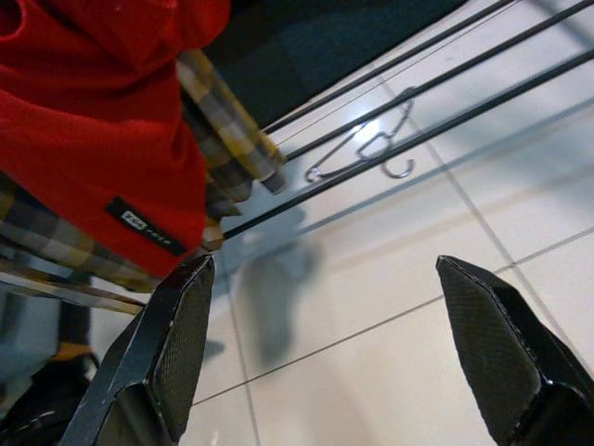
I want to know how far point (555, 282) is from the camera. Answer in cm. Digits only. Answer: 62
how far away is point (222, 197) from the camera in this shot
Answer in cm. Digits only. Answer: 83
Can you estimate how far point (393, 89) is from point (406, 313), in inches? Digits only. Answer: 23
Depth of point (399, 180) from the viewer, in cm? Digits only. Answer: 85
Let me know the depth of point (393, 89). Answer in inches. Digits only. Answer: 38
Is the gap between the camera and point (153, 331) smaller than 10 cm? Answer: Yes.
